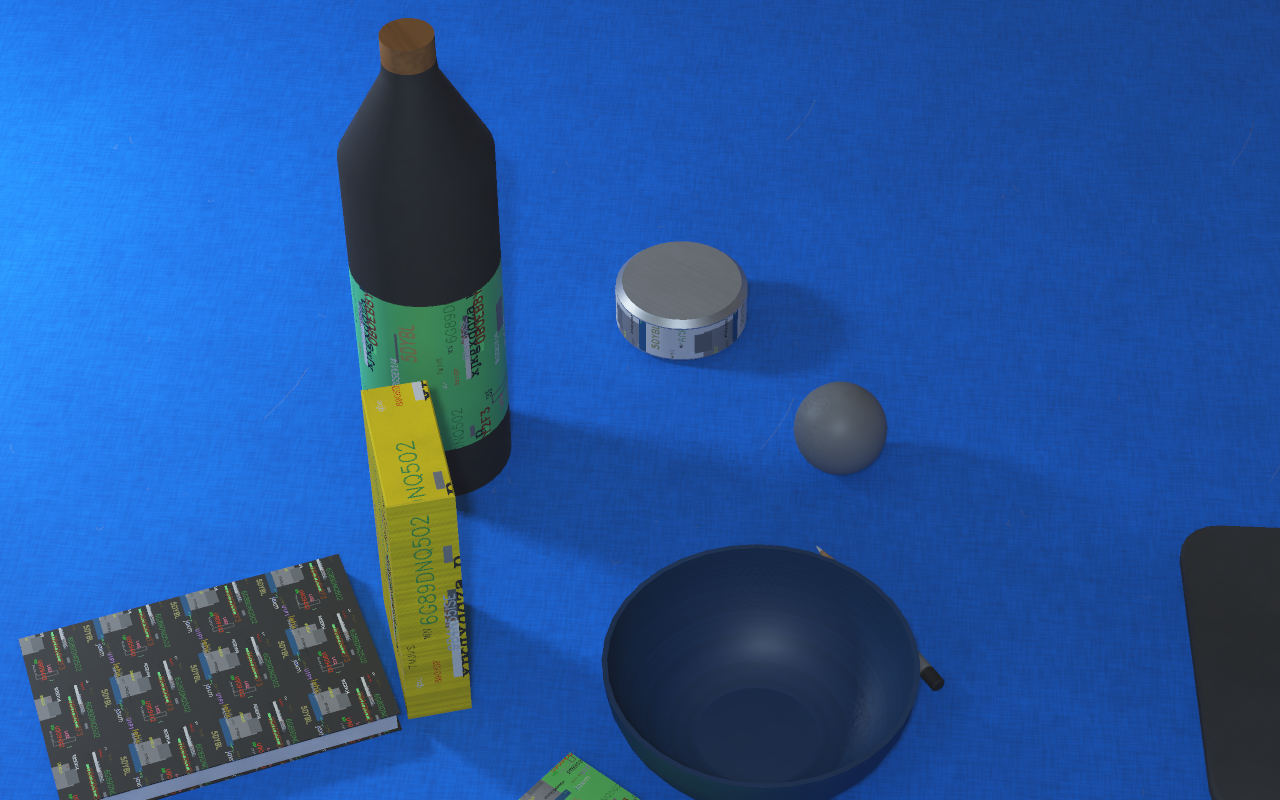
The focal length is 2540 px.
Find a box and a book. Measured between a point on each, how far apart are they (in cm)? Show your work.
Box: at (418, 547), depth ~ 132.6 cm
Book: at (208, 685), depth ~ 141.8 cm
Difference across the image ~ 15.0 cm
Depth difference = 141.8 - 132.6 = 9.2 cm
Total distance = sqrt(difference across the image**2 + depth difference**2) = sqrt(15.0**2 + 9.2**2) = 17.6 cm
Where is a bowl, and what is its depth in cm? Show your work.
Pixel: (760, 674)
Edges: (603, 672), (919, 672)
Span in the image = 919 - 603 = 316 px
Actual span ~ 17.0 cm
Distance = focal length * actual span / span in the image = 2540 * 17.0 / 316 = 136.6 cm
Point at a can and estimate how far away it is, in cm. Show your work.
Pixel: (681, 300)
Edges: (616, 301), (746, 301)
Span in the image = 746 - 616 = 130 px
Actual span ~ 8.3 cm
Distance = focal length * actual span / span in the image = 2540 * 8.3 / 130 = 162.2 cm
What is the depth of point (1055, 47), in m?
1.875
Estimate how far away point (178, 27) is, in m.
1.898
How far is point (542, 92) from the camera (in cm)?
183.8
